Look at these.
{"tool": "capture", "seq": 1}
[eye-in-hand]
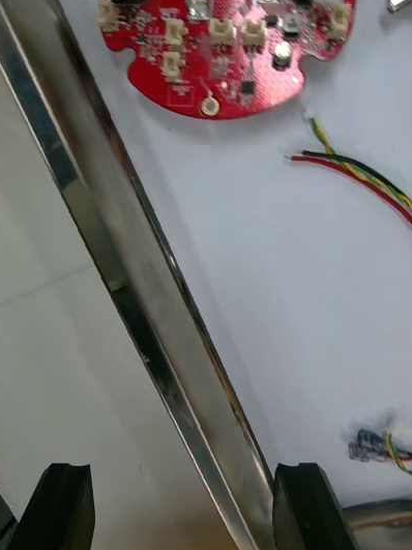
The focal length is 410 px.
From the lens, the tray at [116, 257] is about 16.0 cm away.
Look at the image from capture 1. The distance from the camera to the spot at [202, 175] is 17.4 cm.
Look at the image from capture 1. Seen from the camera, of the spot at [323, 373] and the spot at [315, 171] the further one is the spot at [323, 373].
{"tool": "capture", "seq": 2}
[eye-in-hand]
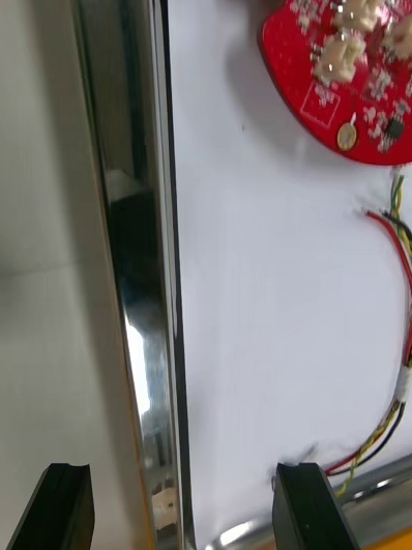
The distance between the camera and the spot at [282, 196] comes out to 13.1 cm.
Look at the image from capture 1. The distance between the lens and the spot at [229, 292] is 18.7 cm.
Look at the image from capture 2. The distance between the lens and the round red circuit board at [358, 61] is 9.4 cm.
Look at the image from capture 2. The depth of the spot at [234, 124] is 11.3 cm.
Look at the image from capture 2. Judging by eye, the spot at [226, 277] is 13.9 cm from the camera.
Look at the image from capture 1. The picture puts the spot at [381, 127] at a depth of 15.9 cm.
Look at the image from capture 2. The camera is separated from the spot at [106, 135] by 9.5 cm.
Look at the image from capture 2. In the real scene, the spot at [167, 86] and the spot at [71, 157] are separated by 2.9 cm, point to point.
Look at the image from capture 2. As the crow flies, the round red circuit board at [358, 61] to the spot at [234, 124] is 3.4 cm.
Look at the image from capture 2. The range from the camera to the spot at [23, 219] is 10.2 cm.
